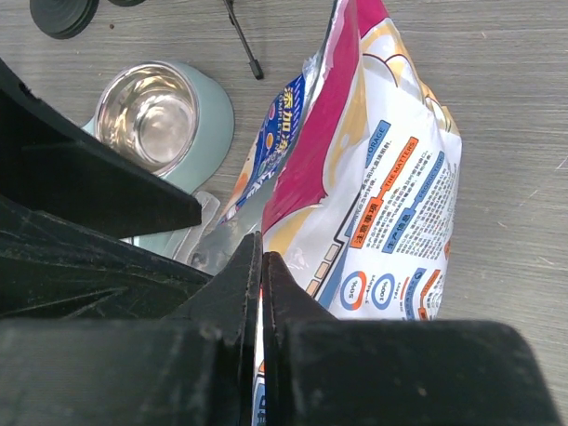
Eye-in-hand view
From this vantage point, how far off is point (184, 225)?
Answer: Approx. 18.1 centimetres
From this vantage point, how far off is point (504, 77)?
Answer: Approx. 38.7 centimetres
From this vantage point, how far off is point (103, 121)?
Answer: Approx. 45.3 centimetres
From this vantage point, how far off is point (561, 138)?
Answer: Approx. 37.1 centimetres
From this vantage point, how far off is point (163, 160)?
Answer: Approx. 47.0 centimetres
